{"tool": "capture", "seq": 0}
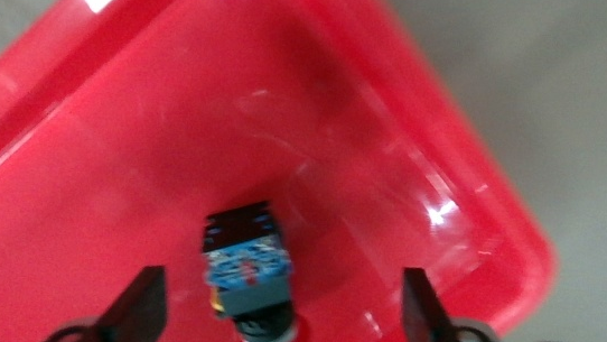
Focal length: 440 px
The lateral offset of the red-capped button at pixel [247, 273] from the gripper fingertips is 2 centimeters to the left.
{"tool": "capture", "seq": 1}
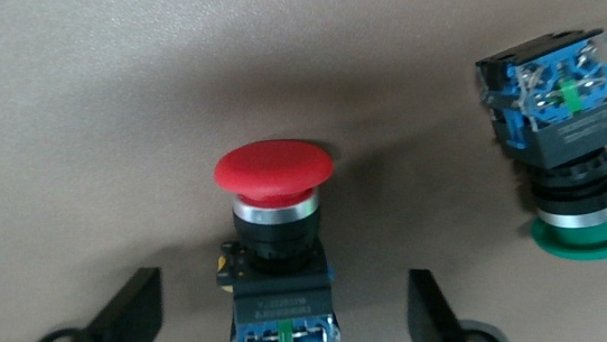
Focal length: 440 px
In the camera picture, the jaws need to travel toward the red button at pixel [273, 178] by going up.
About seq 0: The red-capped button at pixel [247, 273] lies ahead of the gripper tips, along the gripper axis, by 3 centimeters.
